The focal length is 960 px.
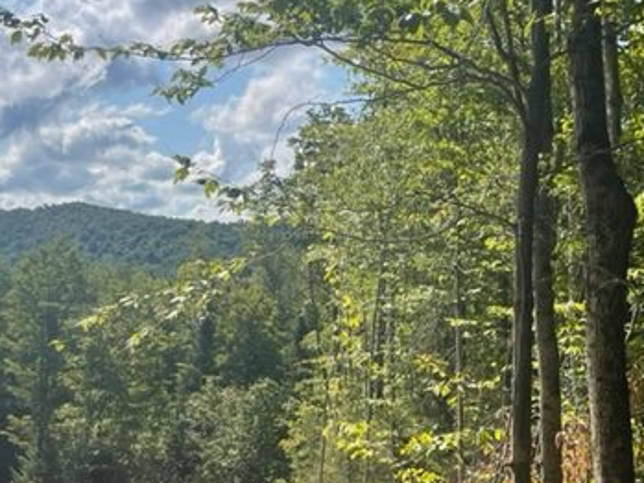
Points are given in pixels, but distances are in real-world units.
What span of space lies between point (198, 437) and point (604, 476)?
38192 millimetres

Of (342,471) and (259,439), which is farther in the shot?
(259,439)

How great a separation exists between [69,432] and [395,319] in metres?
25.5

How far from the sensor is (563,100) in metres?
12.1

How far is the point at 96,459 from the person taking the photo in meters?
42.8

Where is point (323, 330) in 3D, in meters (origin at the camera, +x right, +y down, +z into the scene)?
(0.04, 2.74, 29.36)

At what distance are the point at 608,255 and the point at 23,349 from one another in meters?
48.8

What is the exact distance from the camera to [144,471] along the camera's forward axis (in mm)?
41120

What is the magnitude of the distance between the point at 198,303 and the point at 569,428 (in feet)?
13.9

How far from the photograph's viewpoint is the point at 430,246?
653 inches

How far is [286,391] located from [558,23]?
35.9 m

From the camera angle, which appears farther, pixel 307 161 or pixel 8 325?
pixel 8 325

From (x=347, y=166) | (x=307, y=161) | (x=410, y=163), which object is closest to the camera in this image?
(x=410, y=163)

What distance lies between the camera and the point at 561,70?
10.6 meters

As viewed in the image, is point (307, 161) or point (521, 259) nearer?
point (521, 259)

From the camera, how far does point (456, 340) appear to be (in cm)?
1683

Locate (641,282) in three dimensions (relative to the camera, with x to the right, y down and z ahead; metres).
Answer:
(2.92, 0.38, 8.98)

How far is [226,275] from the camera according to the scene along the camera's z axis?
5.12m

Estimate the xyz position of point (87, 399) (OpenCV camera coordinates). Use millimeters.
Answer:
(-10983, 7394, 44305)

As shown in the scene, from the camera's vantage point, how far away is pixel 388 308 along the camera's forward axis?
20653 mm

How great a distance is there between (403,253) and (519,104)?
10.8m

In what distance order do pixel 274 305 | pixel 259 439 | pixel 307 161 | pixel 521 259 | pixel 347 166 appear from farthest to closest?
pixel 274 305 → pixel 259 439 → pixel 307 161 → pixel 347 166 → pixel 521 259

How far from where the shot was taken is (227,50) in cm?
528
